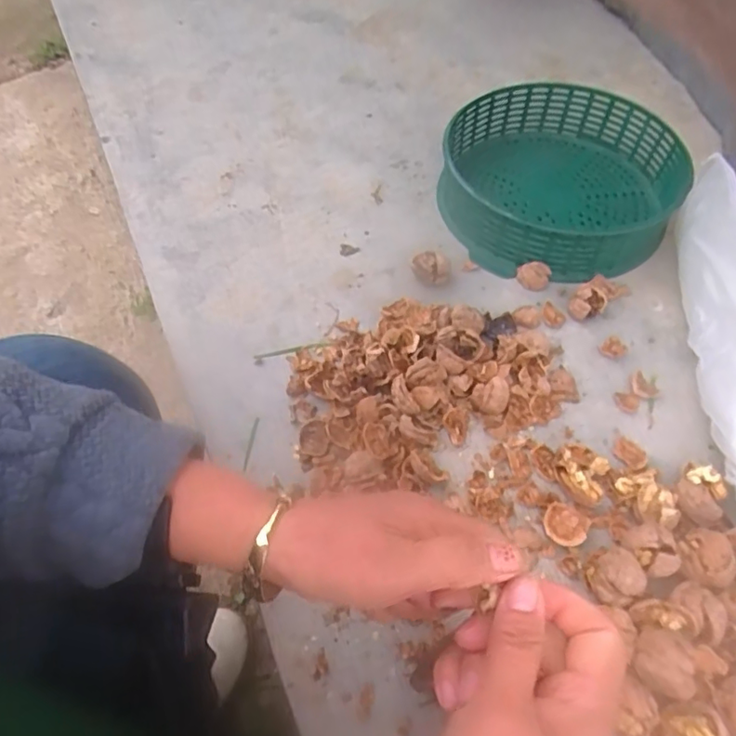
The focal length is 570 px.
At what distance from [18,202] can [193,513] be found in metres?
0.92

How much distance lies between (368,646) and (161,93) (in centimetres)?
67.5

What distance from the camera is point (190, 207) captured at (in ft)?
1.97

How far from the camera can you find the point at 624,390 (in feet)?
1.56

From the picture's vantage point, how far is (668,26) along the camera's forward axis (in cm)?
73.9

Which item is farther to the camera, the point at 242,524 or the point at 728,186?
the point at 728,186

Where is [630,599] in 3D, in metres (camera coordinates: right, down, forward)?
(0.167, 0.148, 0.362)

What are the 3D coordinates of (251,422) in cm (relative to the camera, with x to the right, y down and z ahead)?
(-9.6, 4.5, 46.8)

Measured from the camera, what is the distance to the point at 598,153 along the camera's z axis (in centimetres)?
64.7

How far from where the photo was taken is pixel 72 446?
261mm

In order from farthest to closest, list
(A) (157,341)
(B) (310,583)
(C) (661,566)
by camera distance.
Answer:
1. (A) (157,341)
2. (C) (661,566)
3. (B) (310,583)

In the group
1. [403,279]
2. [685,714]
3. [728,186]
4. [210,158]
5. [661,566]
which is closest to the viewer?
[685,714]

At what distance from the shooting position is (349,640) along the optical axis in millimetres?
374

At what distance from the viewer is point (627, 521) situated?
16.32 inches

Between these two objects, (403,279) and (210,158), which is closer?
(403,279)

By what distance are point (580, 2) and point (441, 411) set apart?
0.78 meters

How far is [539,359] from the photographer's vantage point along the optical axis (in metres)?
0.48

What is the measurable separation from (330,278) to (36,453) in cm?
34.3

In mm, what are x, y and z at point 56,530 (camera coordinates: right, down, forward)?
(-140, 73, 254)

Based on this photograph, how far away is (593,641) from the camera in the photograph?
0.795ft

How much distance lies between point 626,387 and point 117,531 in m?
0.40

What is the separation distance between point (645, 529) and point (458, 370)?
0.579 ft
